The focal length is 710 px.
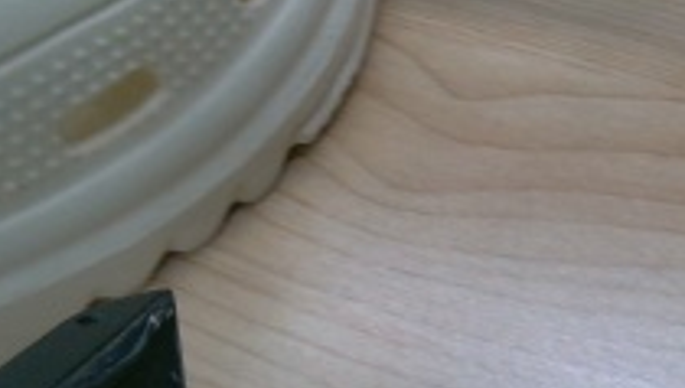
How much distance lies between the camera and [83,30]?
11.7cm

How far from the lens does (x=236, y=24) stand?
0.431 feet

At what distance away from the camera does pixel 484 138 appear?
0.144 metres

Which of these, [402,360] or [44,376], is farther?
[402,360]

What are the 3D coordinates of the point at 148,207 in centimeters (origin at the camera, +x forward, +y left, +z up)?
(13.2, 3.3, -0.3)

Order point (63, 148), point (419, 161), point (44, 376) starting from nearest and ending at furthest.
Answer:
point (44, 376) < point (63, 148) < point (419, 161)

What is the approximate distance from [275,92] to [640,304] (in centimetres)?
7.7

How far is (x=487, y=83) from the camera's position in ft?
0.498

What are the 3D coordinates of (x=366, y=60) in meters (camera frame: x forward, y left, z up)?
(0.163, -0.006, 0.030)

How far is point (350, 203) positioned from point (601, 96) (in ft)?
0.184

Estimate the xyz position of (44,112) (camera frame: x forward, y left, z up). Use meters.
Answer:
(0.118, 0.044, 0.012)

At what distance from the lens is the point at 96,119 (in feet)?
0.404

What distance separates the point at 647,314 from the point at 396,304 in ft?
0.147

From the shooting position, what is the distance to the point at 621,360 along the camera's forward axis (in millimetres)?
112

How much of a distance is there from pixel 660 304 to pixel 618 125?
1.57 inches

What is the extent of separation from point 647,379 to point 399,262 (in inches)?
1.95

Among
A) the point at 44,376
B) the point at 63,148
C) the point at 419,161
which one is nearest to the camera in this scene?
the point at 44,376

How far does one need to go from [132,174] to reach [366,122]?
0.049m

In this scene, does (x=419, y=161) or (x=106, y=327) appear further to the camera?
(x=419, y=161)

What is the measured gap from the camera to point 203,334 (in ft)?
0.446

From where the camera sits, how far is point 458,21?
0.163 metres

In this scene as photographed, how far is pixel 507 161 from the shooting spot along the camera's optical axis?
0.140 meters

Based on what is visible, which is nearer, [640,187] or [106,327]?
[106,327]
